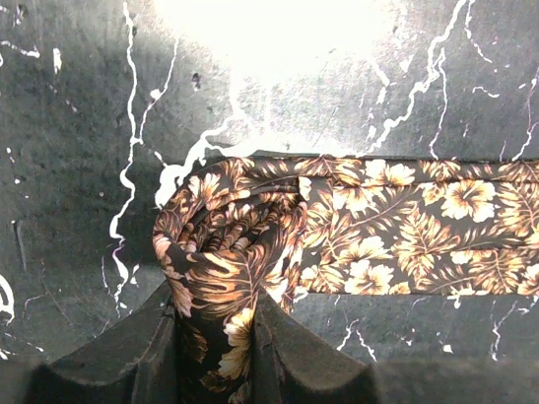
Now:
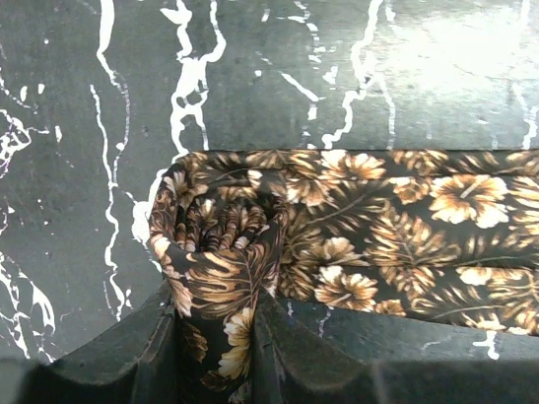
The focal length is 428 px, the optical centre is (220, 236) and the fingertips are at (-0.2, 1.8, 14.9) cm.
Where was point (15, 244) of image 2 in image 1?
out of view
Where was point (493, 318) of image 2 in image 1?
[468, 286]
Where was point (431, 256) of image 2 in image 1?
[439, 246]
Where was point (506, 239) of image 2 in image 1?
[490, 230]
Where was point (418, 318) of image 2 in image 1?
[419, 294]
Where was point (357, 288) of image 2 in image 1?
[378, 277]
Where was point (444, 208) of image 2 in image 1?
[451, 206]
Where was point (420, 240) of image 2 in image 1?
[432, 234]
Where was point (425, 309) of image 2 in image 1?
[425, 286]
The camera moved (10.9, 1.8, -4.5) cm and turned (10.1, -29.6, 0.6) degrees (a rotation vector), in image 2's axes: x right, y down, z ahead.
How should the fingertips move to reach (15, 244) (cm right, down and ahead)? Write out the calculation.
In image 1: out of view, so can't triangulate
Depth: about 24.5 cm
Right of the camera: about -11.9 cm
Down from the camera: about 0.5 cm
Offset = (right, down, depth) - fingertips = (-11.9, 0.5, 24.5) - (-0.2, 1.8, 14.9) = (-11.7, -1.3, 9.6) cm
Would the fingertips close on that exact spot? no
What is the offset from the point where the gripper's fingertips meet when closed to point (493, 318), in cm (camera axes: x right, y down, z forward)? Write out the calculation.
In image 1: (468, 286)
Lens distortion: small
Corrected for the turn = (468, 286) rotated by (-10.1, 29.6, -0.6) degrees = (991, 429)
Parallax in x = 991 - 493 = 498 px
Pixels from centre = 991 - 220 = 771 px
Depth = (focal length * move right - pixels from centre * move ahead) / parallax = (428 * 10.9 - 771 * (-4.5)) / 498 = (4665.2 - (-3469.5)) / 498 = 8134.7 / 498 = 16.3 cm
Right of the camera = (x - centre x) * depth / focal length = (493 - 220) * 16.3 / 428 = 10.4 cm
Down from the camera = (y - centre y) * depth / focal length = (318 - 236) * 16.3 / 428 = 3.1 cm
Offset = (right, down, depth) - fingertips = (10.4, 3.1, 16.3) - (-0.2, 1.8, 14.9) = (10.6, 1.3, 1.4) cm
Would the fingertips close on that exact spot? no
